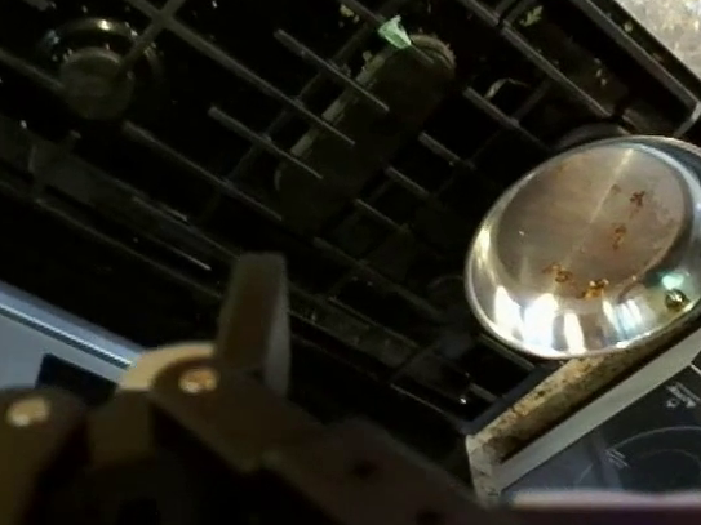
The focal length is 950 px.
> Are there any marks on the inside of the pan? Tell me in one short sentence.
Yes, there are several brownish-orange spots on its shiny surface.
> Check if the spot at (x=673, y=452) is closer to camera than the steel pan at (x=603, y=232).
no
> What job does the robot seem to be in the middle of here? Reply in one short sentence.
It seems to be handling or moving cookware at a stove.
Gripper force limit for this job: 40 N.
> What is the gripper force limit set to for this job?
40 N
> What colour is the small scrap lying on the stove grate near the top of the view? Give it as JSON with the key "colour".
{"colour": "light green"}
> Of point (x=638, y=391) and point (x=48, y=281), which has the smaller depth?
point (x=48, y=281)
